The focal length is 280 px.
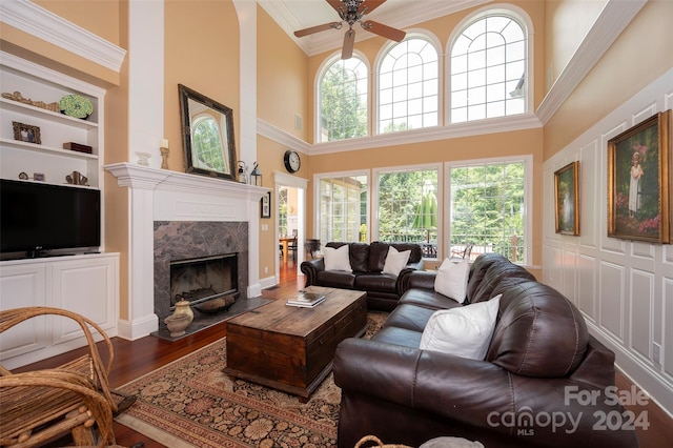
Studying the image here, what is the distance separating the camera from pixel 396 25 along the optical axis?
5.70m

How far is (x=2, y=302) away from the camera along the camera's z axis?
7.40 feet

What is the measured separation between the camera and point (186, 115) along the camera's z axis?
3.57 meters

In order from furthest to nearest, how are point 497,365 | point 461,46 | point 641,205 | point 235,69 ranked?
point 461,46 → point 235,69 → point 641,205 → point 497,365

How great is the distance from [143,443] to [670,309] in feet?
11.3

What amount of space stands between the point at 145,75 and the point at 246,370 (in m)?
3.34

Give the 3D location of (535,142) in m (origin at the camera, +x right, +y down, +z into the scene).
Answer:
(3.43, -1.40, 4.77)

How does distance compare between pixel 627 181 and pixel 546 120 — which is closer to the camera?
pixel 627 181

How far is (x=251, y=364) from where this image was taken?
2088mm

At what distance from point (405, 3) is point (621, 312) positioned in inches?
237

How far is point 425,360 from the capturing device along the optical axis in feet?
3.92

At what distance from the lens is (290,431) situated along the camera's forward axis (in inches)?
65.8

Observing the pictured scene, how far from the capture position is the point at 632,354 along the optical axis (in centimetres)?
227

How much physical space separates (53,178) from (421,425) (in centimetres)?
391

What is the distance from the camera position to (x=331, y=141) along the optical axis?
6395 mm

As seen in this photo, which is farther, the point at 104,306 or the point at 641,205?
the point at 104,306

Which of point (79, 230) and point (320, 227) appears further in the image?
point (320, 227)

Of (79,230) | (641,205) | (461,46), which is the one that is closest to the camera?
(641,205)

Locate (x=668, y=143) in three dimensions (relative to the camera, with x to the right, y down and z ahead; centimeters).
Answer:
(224, -54, 187)

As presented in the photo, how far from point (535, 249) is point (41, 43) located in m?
6.81

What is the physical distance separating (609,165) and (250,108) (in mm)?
4712

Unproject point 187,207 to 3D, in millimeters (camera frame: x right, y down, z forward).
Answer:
(-1921, -210, 3576)

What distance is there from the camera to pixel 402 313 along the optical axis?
2391 mm
